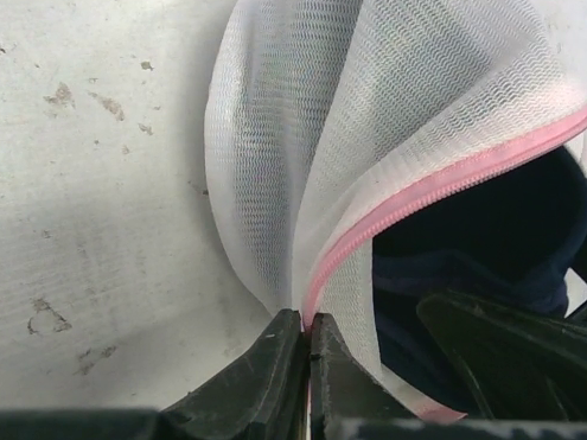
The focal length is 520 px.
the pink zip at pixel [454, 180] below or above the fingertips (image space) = Above
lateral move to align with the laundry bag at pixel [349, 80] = Right 1.1 cm
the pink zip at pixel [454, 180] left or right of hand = Right
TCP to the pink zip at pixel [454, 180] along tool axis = 1.3 cm
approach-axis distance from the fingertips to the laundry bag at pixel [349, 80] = 5.2 cm
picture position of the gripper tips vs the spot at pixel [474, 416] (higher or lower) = Higher
